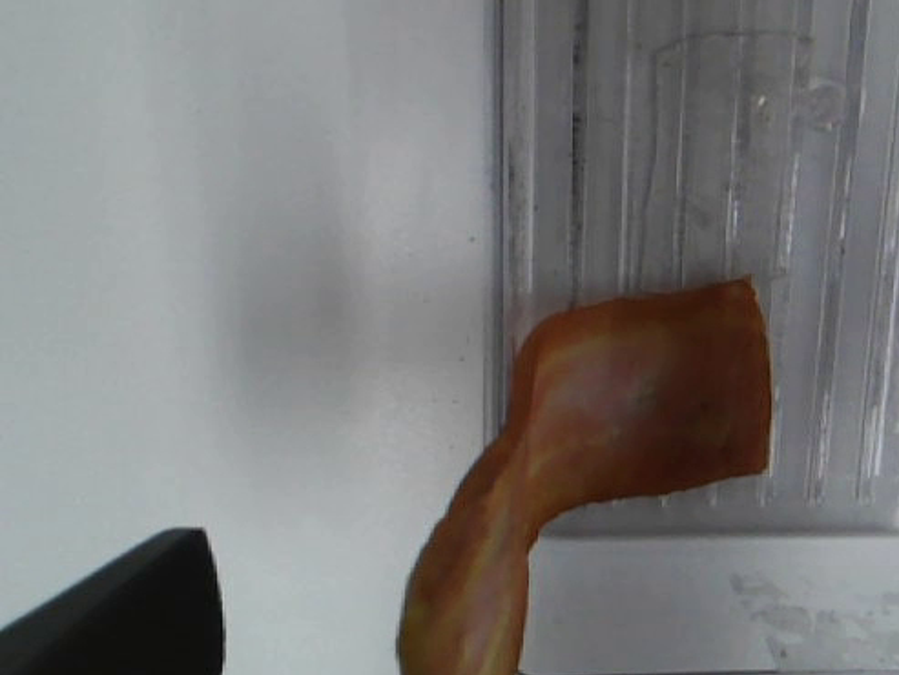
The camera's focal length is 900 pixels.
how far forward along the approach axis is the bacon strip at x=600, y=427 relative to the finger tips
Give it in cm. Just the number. 7
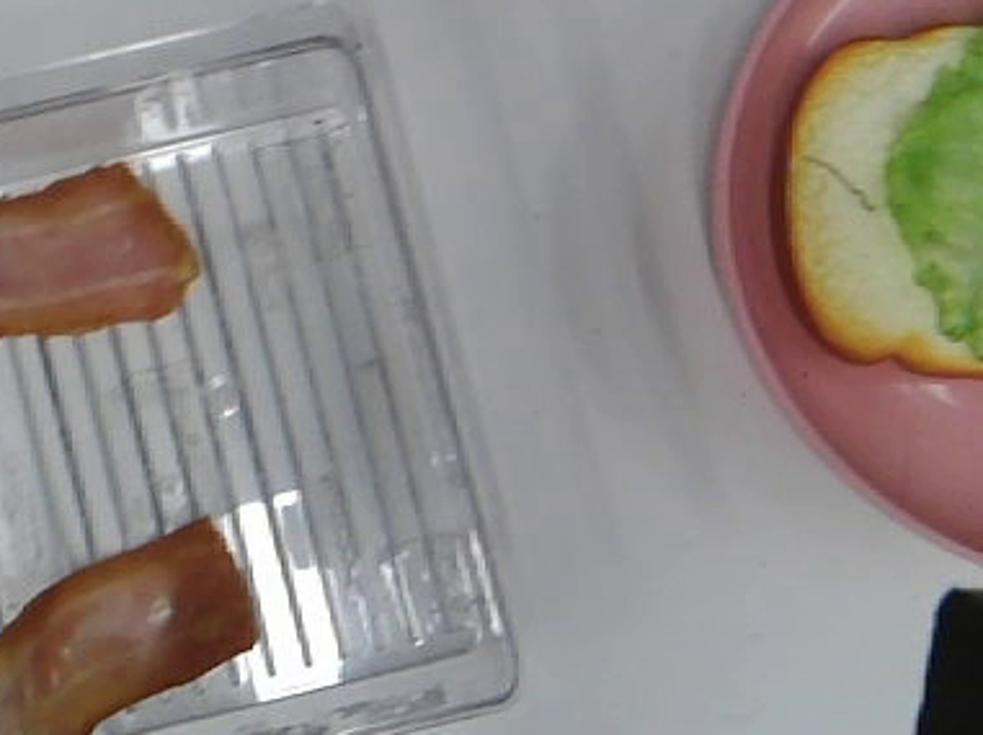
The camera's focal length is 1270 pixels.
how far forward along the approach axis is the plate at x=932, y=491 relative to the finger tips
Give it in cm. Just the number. 23
